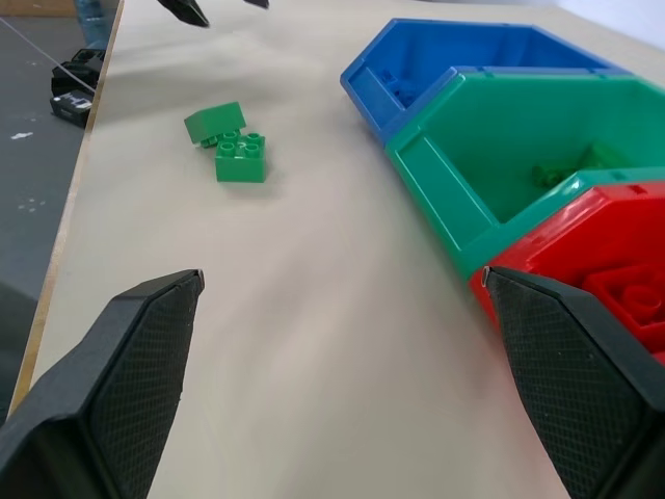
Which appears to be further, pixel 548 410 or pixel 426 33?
pixel 426 33

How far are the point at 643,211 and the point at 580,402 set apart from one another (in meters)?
0.14

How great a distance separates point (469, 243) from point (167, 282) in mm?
151

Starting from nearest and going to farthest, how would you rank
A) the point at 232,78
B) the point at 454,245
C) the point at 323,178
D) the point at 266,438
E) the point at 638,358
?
the point at 638,358 → the point at 266,438 → the point at 454,245 → the point at 323,178 → the point at 232,78

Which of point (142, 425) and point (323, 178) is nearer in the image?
point (142, 425)

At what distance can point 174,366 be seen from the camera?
81 millimetres

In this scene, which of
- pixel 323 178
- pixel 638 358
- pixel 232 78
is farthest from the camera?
pixel 232 78

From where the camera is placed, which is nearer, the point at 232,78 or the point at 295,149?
the point at 295,149

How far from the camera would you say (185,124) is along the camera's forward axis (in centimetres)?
32.3

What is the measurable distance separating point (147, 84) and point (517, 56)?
13.02 inches

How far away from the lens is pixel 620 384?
5.9cm

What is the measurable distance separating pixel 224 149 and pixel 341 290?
123 mm

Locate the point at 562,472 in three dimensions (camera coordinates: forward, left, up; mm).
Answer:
(71, -41, -39)

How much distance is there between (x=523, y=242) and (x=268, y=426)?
13.0 cm

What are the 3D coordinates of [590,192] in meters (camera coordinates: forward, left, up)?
(0.165, -0.107, 0.022)

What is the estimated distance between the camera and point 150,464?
70 mm

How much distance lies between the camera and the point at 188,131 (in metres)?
0.30

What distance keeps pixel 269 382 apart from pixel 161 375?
10.6cm

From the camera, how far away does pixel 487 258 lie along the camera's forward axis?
18.7 cm

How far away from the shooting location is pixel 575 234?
166mm

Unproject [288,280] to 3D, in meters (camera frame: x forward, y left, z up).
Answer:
(0.218, 0.020, -0.017)

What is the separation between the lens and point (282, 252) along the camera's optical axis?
232 mm

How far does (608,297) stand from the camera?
0.556 ft
